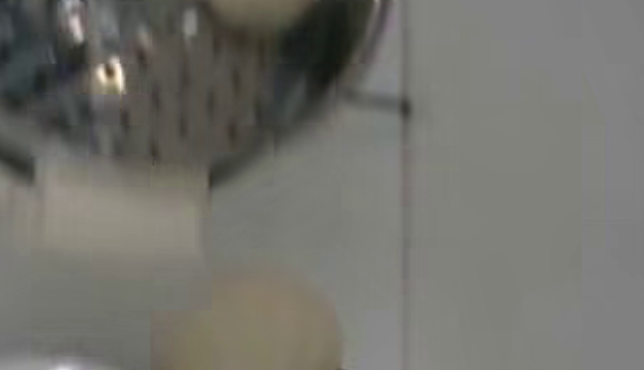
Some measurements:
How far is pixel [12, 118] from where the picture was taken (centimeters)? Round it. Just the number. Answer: 28
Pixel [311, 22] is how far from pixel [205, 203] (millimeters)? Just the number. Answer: 159
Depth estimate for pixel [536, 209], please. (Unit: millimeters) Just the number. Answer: 540
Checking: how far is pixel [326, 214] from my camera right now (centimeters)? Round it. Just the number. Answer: 59
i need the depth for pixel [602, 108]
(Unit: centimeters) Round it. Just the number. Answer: 52
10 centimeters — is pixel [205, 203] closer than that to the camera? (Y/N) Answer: N.
